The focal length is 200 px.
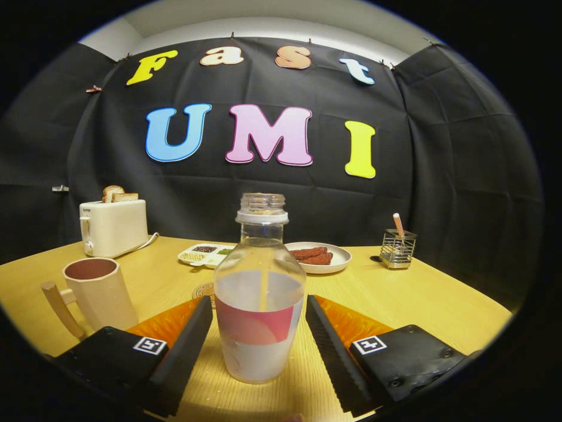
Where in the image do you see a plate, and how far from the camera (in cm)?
[339,258], 47.6 cm

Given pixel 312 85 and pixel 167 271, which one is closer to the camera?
pixel 167 271

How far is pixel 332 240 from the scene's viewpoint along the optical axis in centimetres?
75.8

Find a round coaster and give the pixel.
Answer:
[204, 290]

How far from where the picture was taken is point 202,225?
2.326ft

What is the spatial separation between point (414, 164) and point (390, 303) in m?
0.809

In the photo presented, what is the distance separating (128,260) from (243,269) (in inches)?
18.72

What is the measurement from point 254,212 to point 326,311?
9.0 centimetres

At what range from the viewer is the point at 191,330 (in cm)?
8.3

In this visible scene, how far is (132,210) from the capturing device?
44.3 centimetres

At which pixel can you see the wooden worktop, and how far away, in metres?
(414, 301), 0.258 metres

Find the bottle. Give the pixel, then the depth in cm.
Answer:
[259,294], 10.5 cm

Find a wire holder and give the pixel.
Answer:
(398, 248)

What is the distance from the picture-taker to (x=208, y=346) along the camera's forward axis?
0.543ft

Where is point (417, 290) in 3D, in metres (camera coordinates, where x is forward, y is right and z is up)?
(0.294, 0.283, -0.176)

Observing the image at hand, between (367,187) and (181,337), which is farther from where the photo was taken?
(367,187)

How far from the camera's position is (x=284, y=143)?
71.5cm

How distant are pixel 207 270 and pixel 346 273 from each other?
303 mm

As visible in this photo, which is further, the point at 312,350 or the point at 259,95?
the point at 259,95

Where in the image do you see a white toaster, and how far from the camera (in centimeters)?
(113, 227), 36.7 centimeters

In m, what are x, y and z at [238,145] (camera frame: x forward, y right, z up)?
(0.700, -0.156, 0.288)

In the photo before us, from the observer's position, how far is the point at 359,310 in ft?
0.855

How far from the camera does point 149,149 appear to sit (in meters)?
0.665
